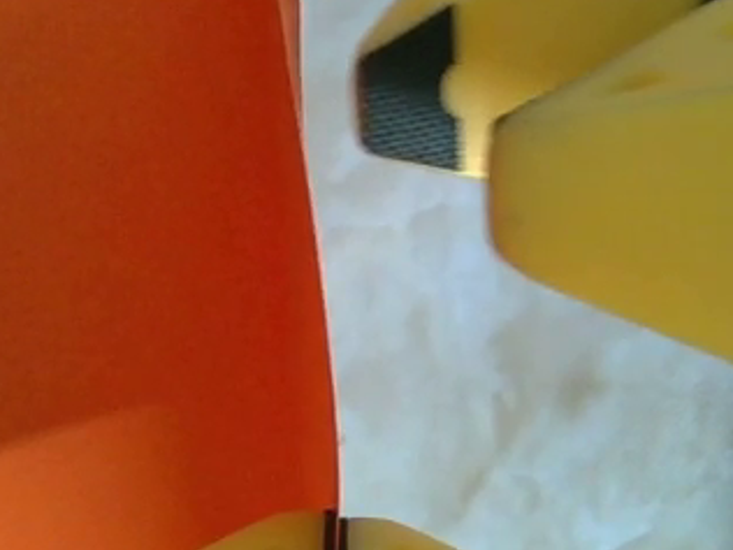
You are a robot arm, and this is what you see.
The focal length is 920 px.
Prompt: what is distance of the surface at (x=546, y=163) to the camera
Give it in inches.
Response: 3.4 inches

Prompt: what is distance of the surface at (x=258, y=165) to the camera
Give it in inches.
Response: 7.9 inches

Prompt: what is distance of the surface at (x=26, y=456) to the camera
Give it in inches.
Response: 6.7 inches

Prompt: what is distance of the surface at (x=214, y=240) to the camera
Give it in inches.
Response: 7.7 inches

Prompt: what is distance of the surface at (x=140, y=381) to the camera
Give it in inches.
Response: 7.3 inches

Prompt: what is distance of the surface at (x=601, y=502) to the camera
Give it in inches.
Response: 12.8 inches

